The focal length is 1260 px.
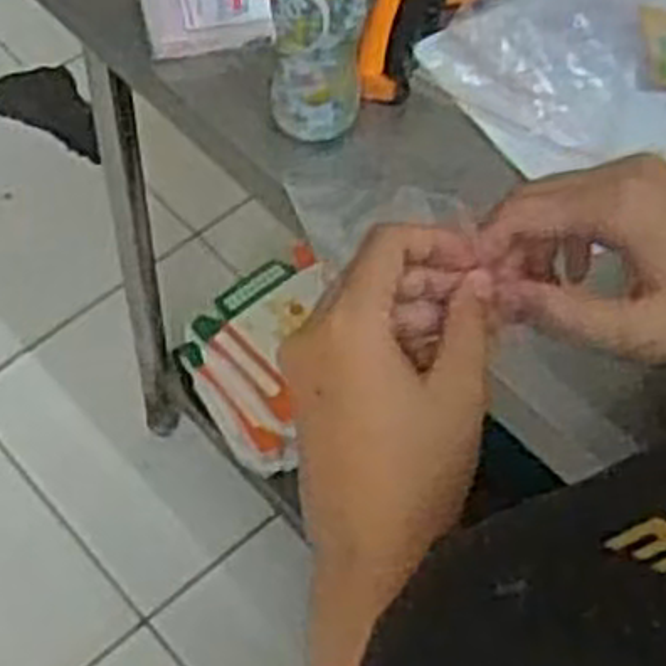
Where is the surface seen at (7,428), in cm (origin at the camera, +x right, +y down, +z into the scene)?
(-44.1, 12.8, 170.9)

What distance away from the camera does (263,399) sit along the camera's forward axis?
1399mm

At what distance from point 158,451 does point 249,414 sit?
0.343m

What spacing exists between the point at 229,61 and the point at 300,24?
0.134m

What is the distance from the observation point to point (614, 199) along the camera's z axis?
1.523 feet

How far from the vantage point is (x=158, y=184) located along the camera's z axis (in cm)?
181.0

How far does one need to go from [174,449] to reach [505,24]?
0.968 metres

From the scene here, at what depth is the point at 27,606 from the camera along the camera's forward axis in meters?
1.615

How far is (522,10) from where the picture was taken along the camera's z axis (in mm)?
911

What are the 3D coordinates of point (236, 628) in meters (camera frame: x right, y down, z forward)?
(-0.117, 0.353, 1.541)

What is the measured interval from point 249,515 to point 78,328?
1.186 feet

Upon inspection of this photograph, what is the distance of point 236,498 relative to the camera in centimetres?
170.0

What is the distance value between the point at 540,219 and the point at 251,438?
1009 mm

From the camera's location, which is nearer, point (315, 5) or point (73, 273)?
point (315, 5)

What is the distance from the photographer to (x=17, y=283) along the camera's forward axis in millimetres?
1792

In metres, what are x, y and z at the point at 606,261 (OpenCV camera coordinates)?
(0.099, -0.026, 0.459)

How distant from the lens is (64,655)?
159.2 centimetres

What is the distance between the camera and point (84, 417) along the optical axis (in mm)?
1729

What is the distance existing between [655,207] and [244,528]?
124.0cm
